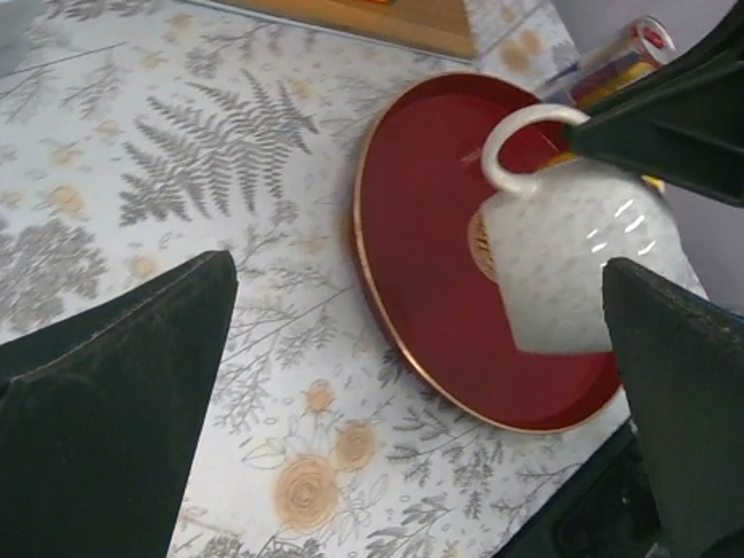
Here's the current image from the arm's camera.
Is the handle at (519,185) past the 35 cm mark from the gripper's fingertips when measured in a straight line? no
To get the plate at (420,193) over to the handle, would it have to move closer to the camera or farther from the camera? closer
